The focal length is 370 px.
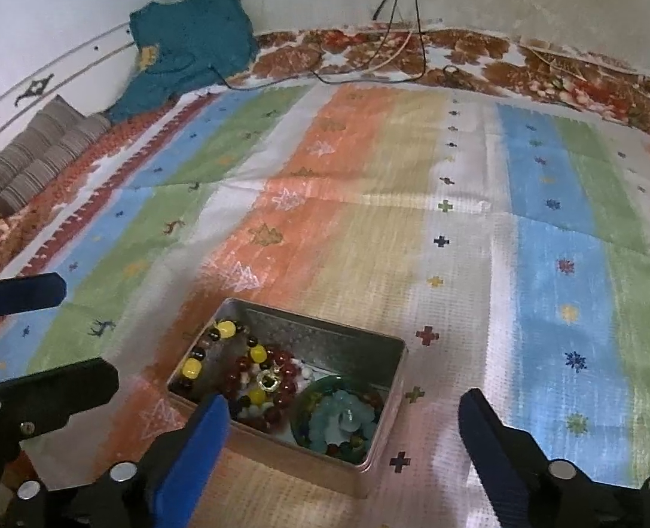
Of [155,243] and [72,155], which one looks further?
[72,155]

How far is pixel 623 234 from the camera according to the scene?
1.166 ft

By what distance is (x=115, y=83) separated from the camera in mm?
936

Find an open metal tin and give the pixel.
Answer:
(391,387)

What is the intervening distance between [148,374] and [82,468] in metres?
0.107

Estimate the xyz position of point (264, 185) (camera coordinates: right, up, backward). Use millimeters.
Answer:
(-82, 107, -483)

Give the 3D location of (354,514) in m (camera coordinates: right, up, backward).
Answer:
(0.017, -0.162, -0.198)

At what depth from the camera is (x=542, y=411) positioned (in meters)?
0.231

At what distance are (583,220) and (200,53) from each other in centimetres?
99.5

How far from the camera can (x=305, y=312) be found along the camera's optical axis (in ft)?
1.104

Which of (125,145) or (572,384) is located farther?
(125,145)

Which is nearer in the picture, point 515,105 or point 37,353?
point 37,353

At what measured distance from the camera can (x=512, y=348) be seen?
276mm

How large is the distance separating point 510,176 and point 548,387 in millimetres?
308

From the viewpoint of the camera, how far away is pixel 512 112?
0.595 metres

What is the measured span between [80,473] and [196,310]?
191mm

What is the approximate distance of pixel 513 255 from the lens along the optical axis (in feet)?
1.135

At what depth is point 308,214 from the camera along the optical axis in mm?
434
